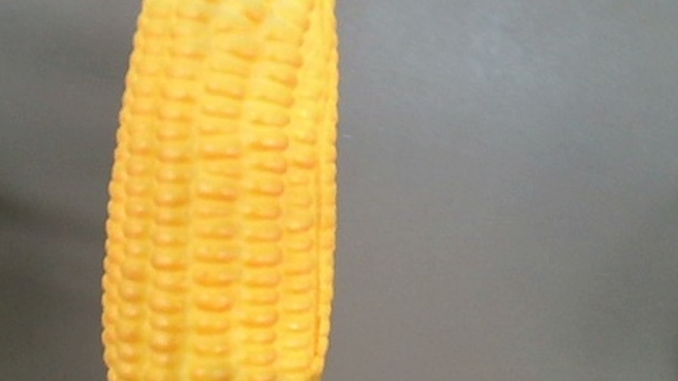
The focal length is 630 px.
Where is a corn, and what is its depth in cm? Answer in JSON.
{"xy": [219, 241], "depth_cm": 11.4}
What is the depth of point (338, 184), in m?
0.431
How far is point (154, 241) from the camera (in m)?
0.116
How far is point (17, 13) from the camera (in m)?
0.416
